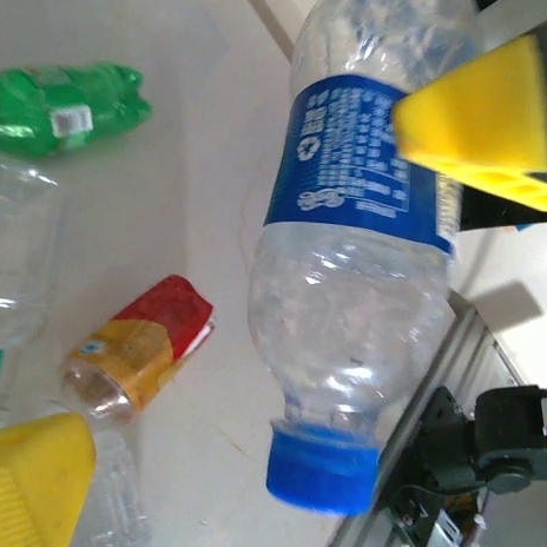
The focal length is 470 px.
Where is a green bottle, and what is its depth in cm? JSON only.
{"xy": [55, 112], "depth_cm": 32.0}
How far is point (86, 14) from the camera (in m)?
0.452
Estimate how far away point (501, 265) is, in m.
0.723
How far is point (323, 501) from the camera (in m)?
0.117
